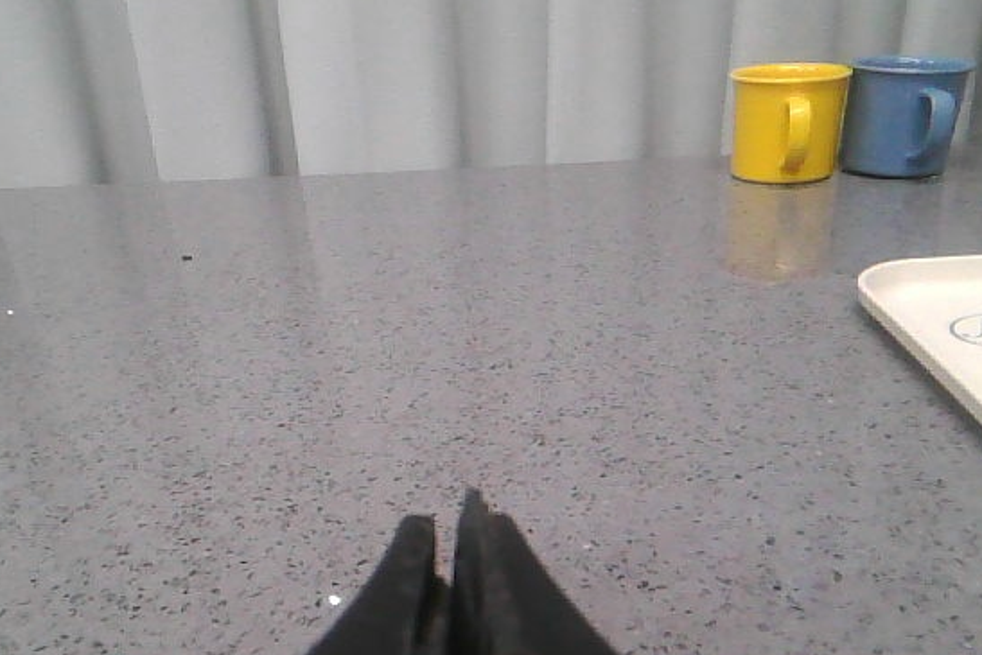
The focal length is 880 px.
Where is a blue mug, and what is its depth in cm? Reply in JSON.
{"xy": [903, 101], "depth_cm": 56.4}
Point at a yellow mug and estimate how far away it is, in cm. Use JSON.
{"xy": [789, 103], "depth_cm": 56.4}
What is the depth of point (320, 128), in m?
0.697
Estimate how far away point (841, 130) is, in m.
0.612
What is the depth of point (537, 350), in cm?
37.3
